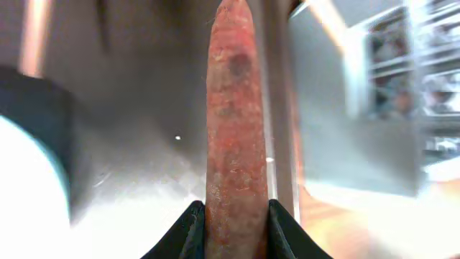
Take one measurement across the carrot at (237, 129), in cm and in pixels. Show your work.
Physical span ≈ 2.1 cm
Opposite edges: (208, 129), (263, 129)
Span in the image = 263 - 208 = 55 px
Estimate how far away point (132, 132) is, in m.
0.163
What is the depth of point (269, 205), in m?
0.089
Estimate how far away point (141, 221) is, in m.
0.166
